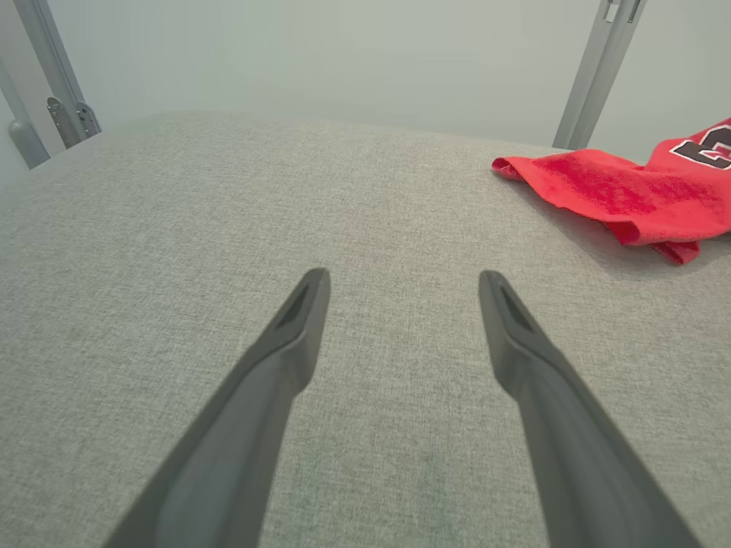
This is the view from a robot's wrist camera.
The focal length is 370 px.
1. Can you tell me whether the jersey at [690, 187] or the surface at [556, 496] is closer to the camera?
The surface at [556, 496].
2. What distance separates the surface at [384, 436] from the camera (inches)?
Approximately 6.3in.
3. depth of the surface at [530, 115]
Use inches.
Approximately 26.0in.
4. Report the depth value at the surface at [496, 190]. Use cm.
Approximately 29.7cm.
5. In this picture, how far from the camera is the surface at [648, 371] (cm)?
Approximately 17.7cm.
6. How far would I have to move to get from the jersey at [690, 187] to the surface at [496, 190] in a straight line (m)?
Approximately 0.129m.
